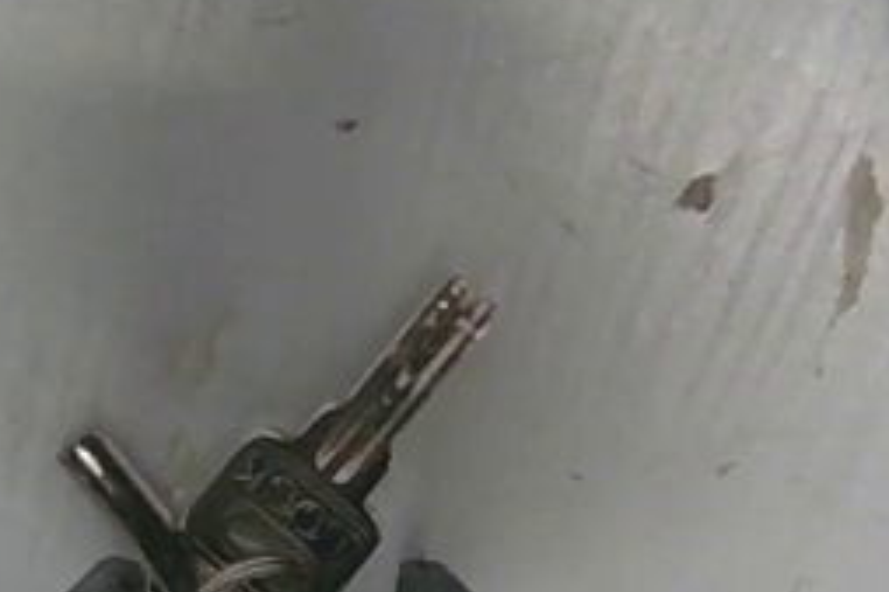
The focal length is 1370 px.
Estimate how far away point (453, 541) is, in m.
0.149
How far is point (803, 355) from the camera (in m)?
0.139
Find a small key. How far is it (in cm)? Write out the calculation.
Pixel: (285, 502)
Edges: (259, 557), (478, 298)
Span in the image = √((478 - 259)² + (557 - 298)²) = 339 px
True span ≈ 3.6 cm
Depth = focal length · true span / span in the image = 1370 · 3.6 / 339 = 14.5 cm
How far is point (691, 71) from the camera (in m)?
0.130
